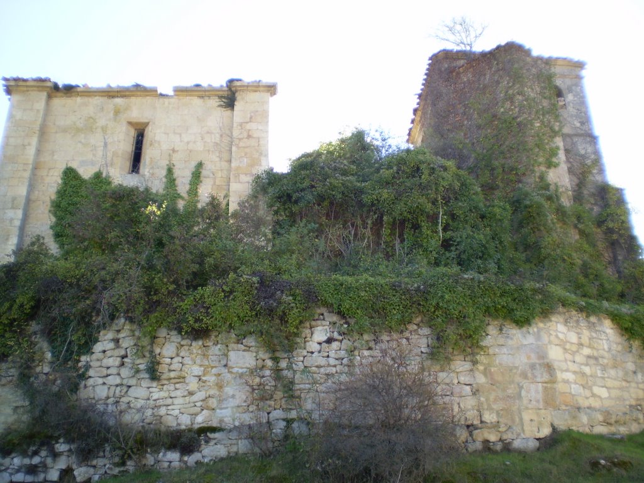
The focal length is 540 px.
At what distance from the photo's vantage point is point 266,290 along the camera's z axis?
8.89 m

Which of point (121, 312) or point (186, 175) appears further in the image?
point (186, 175)

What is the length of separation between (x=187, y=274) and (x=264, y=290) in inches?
55.9

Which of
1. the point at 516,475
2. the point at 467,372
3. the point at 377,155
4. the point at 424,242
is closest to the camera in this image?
the point at 516,475

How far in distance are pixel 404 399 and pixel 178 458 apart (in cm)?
356

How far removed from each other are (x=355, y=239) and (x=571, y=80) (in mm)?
10019

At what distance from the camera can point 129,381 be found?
8648 millimetres

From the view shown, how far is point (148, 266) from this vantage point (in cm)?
947

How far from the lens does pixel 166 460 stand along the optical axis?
26.5 ft

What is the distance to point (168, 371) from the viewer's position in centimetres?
862

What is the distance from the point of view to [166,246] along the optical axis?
9.52m

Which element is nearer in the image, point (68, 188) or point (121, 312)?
point (121, 312)

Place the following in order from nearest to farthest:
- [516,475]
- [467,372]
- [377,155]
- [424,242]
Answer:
[516,475] → [467,372] → [424,242] → [377,155]

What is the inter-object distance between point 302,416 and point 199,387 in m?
1.70

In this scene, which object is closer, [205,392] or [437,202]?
[205,392]

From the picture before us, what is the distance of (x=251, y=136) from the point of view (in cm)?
1499

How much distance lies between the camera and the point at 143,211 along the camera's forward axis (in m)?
11.0

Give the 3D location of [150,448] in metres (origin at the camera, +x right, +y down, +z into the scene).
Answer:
(-2.58, 3.12, 8.12)

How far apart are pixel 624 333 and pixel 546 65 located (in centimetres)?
956

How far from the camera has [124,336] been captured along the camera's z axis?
29.4 feet

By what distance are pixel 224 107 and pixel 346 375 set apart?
997 centimetres

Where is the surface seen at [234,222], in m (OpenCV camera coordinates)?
(-2.05, -0.43, 12.61)

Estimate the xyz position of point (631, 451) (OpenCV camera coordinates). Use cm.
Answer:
(476, 323, 829)
